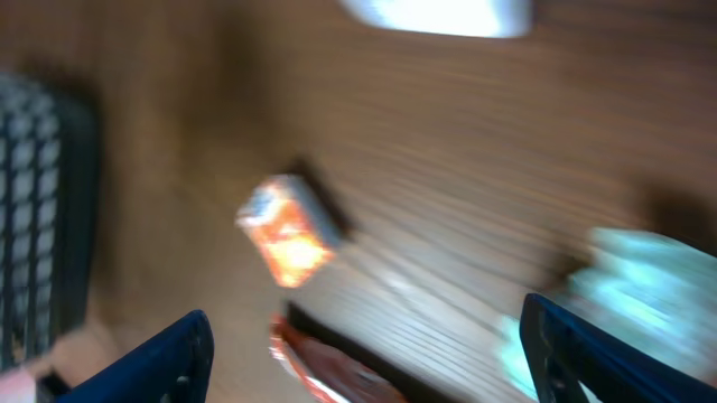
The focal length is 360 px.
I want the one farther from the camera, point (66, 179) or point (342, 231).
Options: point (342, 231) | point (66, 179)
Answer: point (66, 179)
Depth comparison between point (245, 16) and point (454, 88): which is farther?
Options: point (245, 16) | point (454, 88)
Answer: point (245, 16)
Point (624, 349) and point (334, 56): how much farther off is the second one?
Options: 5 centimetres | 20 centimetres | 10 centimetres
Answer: 20 centimetres
